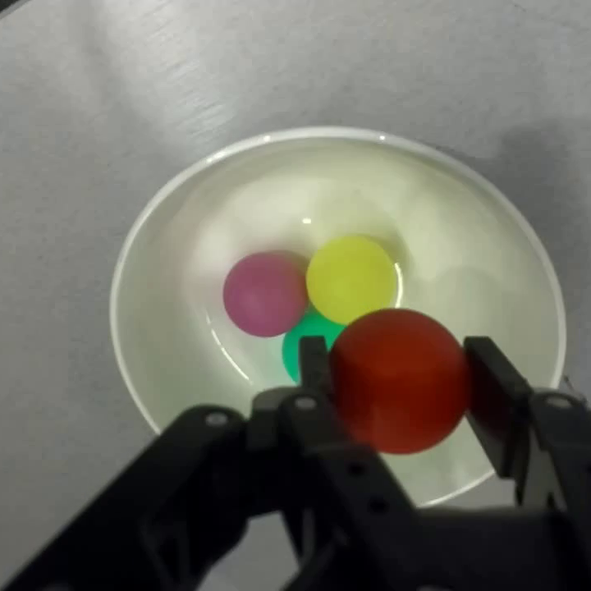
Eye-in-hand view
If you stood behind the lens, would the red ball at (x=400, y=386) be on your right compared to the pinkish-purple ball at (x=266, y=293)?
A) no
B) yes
B

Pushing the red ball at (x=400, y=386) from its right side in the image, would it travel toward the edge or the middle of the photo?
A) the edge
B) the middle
B

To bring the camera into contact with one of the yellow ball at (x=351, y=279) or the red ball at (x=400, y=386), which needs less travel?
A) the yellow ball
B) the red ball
B

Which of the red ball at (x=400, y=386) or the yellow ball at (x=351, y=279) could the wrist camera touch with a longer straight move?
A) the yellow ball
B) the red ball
A

